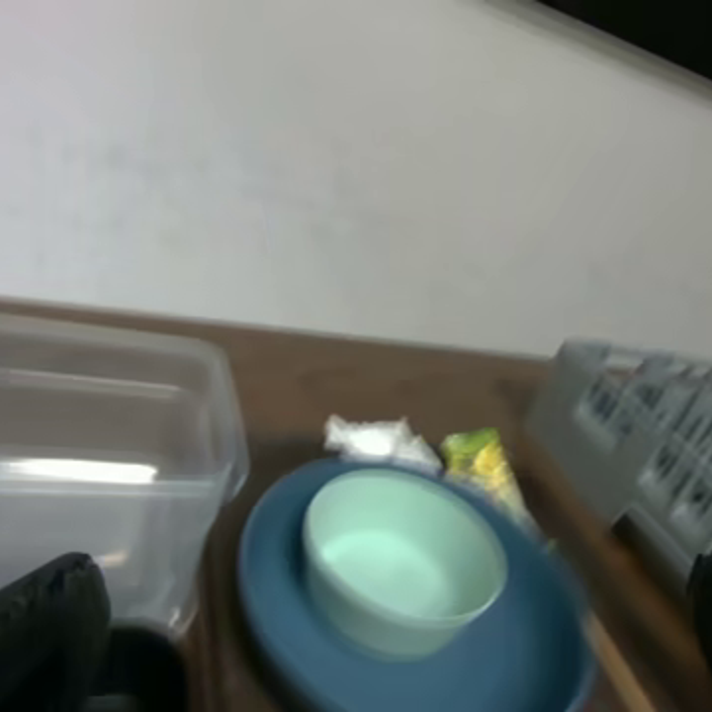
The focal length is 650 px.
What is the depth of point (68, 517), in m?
0.272
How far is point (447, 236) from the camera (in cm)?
70.8
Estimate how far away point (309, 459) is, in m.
0.498
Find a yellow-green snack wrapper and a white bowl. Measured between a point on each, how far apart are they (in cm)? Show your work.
Yellow-green snack wrapper: pixel (479, 463), depth ≈ 52.4 cm
White bowl: pixel (404, 552), depth ≈ 42.5 cm
Offset across the image ≈ 7.6 cm
Depth offset = 52.4 - 42.5 = 9.9 cm
Total distance = √(offset across the image² + depth offset²) = √(7.6² + 9.9²) = 12.5 cm
